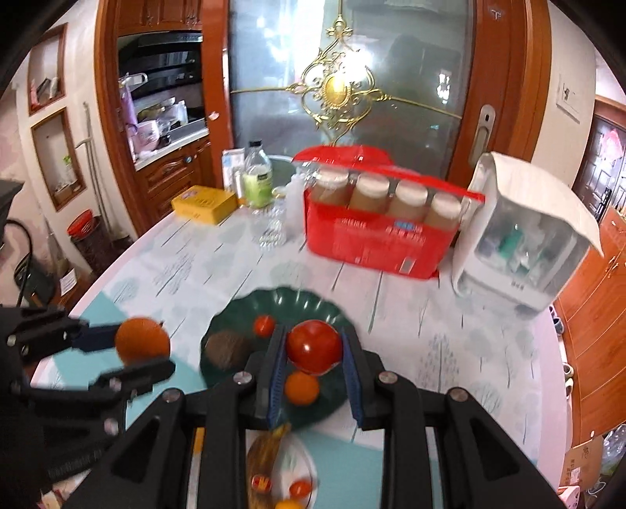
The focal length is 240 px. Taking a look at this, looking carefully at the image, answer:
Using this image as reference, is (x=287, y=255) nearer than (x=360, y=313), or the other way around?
(x=360, y=313)

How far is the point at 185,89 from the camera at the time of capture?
1437mm

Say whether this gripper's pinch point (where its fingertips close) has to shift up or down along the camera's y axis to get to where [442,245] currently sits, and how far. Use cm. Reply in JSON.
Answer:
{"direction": "up", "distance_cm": 7.9}

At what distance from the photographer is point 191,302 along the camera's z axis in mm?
410

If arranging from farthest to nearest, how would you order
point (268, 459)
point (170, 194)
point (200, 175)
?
1. point (200, 175)
2. point (170, 194)
3. point (268, 459)

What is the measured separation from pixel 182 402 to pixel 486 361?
46.7cm

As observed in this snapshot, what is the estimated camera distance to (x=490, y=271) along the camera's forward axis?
0.35m

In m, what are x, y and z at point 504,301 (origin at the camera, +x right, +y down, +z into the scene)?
(0.403, 0.068, 0.384)

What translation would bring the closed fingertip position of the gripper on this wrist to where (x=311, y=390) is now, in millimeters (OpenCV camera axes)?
(-4, 118, 150)

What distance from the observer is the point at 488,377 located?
0.31 metres

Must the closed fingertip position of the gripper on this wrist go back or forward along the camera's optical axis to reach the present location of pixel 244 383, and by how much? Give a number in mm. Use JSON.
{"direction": "back", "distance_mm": 54}

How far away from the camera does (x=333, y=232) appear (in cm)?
43.8

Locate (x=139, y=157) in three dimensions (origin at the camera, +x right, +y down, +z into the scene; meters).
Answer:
(-1.030, -0.659, 1.014)

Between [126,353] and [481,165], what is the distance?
0.58 meters

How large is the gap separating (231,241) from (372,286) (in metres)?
0.33

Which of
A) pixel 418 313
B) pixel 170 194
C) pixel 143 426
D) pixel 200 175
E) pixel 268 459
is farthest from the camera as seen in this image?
pixel 200 175

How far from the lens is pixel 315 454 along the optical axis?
245 millimetres

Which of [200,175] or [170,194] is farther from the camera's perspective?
[200,175]

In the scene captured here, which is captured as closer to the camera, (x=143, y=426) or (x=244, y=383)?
(x=143, y=426)

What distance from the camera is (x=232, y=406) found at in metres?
0.06

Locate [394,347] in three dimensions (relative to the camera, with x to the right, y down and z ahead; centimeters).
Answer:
(13.2, 12.8, 36.4)

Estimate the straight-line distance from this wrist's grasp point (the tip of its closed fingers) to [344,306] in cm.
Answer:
29.9

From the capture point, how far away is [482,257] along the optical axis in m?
0.35

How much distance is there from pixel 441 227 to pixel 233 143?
0.60 meters

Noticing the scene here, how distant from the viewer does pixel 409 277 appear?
0.47 m

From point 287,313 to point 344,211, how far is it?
0.641ft

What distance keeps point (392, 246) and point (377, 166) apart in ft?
0.48
